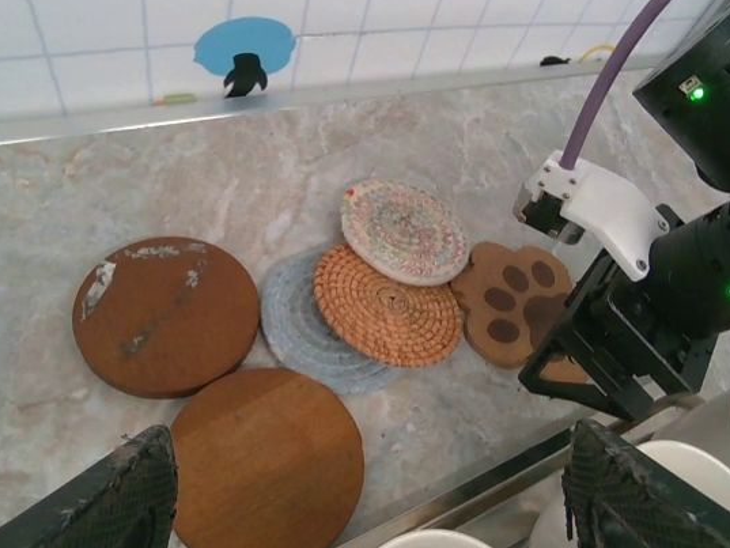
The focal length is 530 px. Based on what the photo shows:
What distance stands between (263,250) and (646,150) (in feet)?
1.403

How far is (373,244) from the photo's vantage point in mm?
378

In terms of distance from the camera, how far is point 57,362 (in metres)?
0.304

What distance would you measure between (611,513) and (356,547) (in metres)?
0.226

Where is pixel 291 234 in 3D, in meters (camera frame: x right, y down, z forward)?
(-0.054, -0.029, 0.393)

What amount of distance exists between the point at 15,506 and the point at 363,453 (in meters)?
0.177

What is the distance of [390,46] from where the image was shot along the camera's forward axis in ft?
1.735

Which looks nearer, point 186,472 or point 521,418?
point 186,472

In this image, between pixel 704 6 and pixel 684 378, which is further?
pixel 704 6

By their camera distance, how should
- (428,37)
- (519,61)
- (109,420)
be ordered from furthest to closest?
(519,61)
(428,37)
(109,420)

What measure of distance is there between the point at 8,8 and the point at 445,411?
399mm

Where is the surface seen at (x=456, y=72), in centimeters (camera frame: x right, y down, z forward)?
(10.2, -22.6, 59.4)

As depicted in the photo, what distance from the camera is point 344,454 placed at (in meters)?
0.300

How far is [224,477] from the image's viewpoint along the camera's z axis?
0.917 feet

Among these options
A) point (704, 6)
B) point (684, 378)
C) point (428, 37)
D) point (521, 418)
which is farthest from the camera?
point (704, 6)

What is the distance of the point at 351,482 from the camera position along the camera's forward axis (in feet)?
0.959

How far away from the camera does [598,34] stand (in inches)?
25.56

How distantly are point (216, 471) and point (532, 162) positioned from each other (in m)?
0.387

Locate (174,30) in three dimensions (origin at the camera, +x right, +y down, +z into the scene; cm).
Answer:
(-15.2, -19.5, 42.1)

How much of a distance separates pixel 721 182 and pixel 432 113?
324 mm

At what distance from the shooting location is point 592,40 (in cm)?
65.3

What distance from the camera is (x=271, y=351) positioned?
0.336m

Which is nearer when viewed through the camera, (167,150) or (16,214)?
(16,214)
